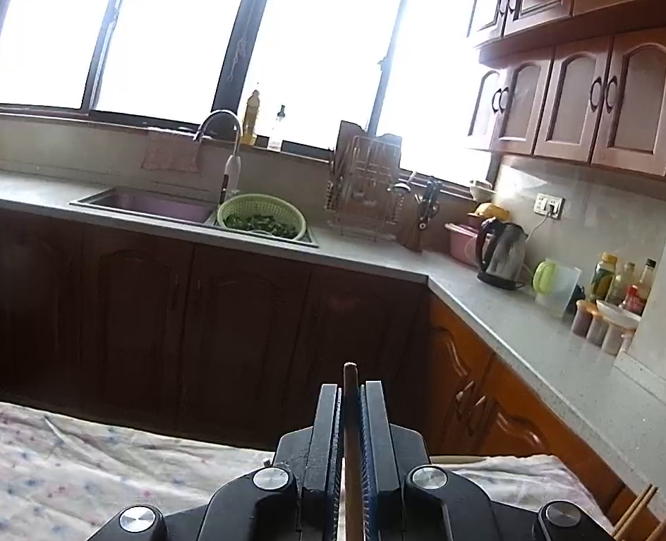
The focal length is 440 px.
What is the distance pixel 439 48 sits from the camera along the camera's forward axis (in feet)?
6.180

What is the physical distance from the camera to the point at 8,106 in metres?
1.560

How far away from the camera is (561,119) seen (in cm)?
118.7

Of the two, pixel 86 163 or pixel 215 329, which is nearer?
pixel 215 329

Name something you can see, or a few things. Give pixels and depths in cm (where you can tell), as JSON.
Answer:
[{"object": "green colander", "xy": [262, 220], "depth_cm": 150.6}, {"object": "sink", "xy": [156, 206]}, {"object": "floral cloth", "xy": [36, 499], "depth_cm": 29.6}, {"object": "kettle", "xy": [501, 259], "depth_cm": 142.1}, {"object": "grey counter", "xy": [544, 343], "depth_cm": 92.9}]

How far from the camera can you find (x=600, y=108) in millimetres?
994

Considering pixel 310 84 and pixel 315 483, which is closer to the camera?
pixel 315 483

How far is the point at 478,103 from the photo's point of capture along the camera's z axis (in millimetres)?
1741

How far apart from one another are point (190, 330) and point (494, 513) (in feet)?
4.315

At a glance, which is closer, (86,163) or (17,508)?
(17,508)

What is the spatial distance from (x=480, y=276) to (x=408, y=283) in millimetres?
314

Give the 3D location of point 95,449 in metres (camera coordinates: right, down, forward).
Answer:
(-0.257, 0.190, 0.391)

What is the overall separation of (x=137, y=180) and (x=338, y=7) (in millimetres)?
1192

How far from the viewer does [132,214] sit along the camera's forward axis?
4.031ft

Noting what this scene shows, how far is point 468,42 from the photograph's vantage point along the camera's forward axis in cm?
163.6

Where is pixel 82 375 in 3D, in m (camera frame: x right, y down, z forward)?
(-0.851, 0.348, 1.274)

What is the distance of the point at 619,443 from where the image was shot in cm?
52.8

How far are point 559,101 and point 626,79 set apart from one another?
303mm
